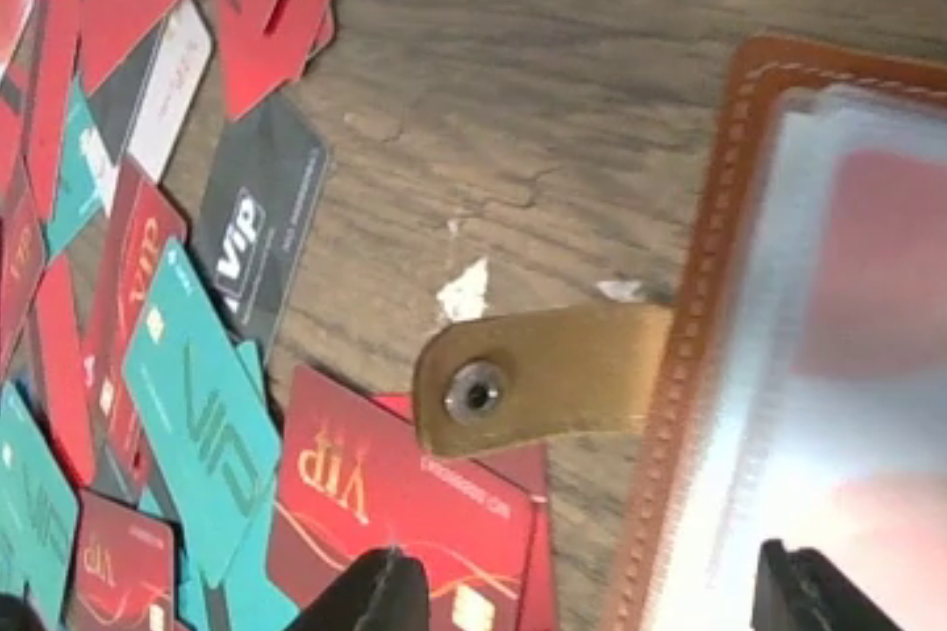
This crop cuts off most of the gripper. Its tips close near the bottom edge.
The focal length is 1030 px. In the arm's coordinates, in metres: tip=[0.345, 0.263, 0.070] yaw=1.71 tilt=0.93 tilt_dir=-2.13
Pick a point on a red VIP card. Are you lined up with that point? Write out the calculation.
Red VIP card: at (359, 487)
Where the gripper would land if lowered vertically: (808, 555)
Offset right in the picture: about -0.126 m
Offset up in the picture: about -0.007 m, after correcting for the viewing angle (in raw pixels, the point is above the landing spot)
Picture right, in the arm's axes = (cos(yaw), sin(yaw)) = (cos(1.71), sin(1.71)) = (-0.139, 0.990)
Picture up, in the arm's axes = (-sin(yaw), cos(yaw)) = (-0.990, -0.139)
Move = offset right * picture right + offset up * picture up = -0.126 * (-0.139, 0.990) + (-0.007) * (-0.990, -0.139) = (0.024, -0.124) m
Goal = tip + move = (0.345, 0.263) + (0.024, -0.124) = (0.369, 0.139) m
Distance to move = sqrt(0.024^2 + (-0.124)^2) = 0.126 m
Lined up (within 0.02 m)? 0.126 >= 0.02, so no
